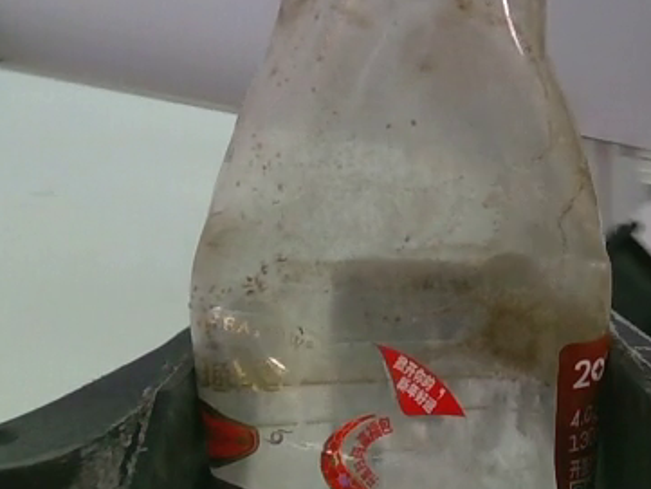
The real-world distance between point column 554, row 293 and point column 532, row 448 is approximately 2.3cm.
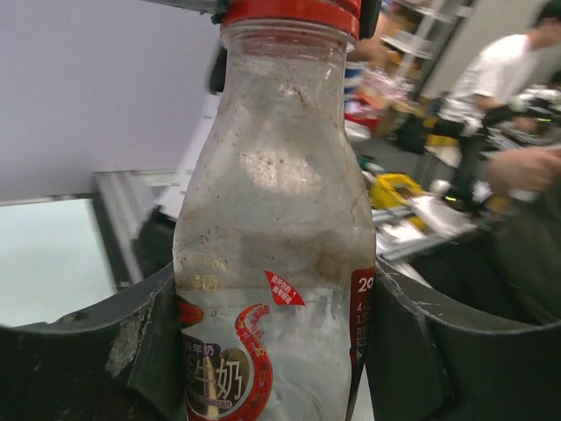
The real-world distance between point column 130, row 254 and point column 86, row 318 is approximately 56.8cm.
